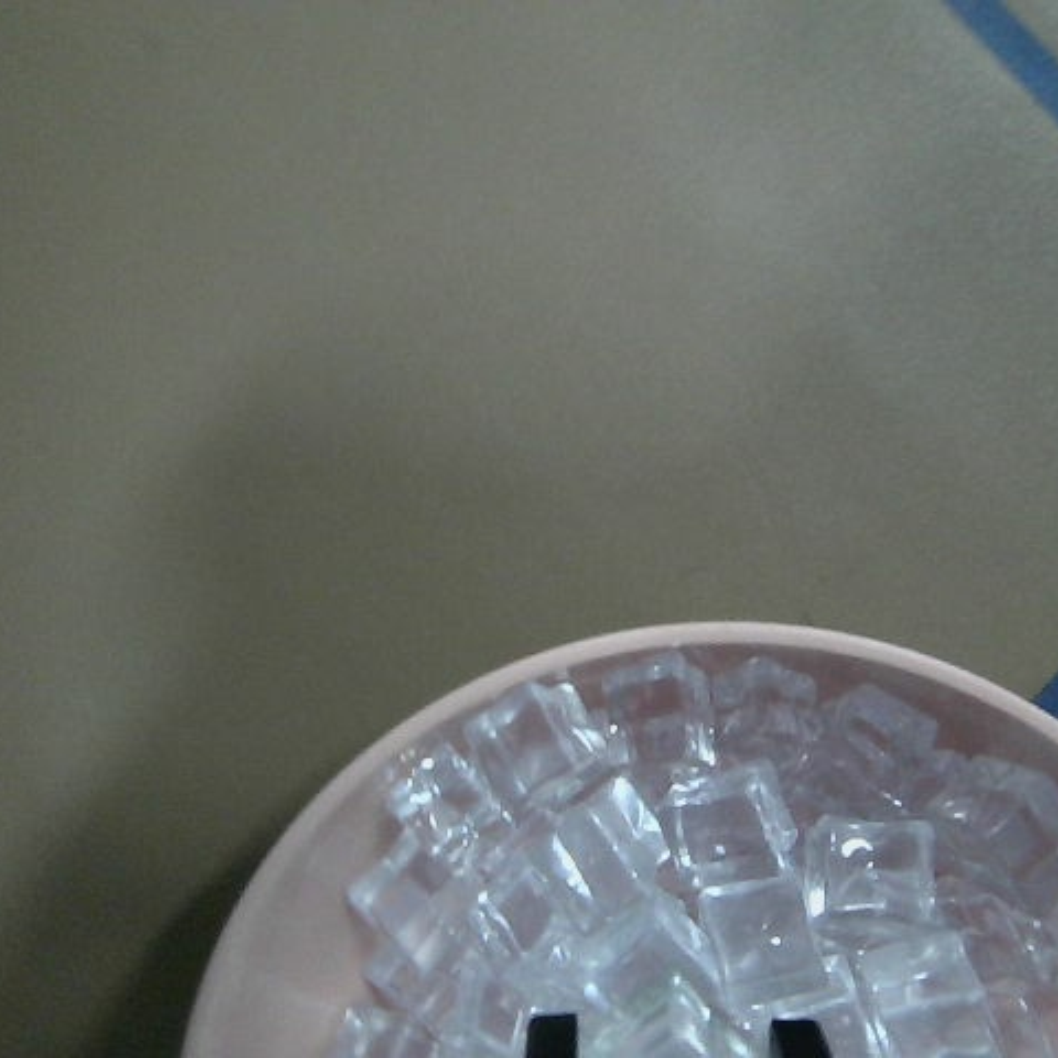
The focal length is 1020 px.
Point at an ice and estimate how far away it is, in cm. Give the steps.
Pixel: (728, 825)
Endpoints: (669, 841), (787, 813)
Size in pixels = √((787 − 669)² + (841 − 813)²) = 121 px
Physical size ≈ 2.7 cm
Depth = focal length × physical size ÷ size in pixels = 1020 × 2.7 ÷ 121 = 22.8 cm
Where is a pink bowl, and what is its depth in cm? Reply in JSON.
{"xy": [283, 979], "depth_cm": 21.8}
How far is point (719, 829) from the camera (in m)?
0.225
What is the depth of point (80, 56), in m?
0.264
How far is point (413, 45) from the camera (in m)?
0.262
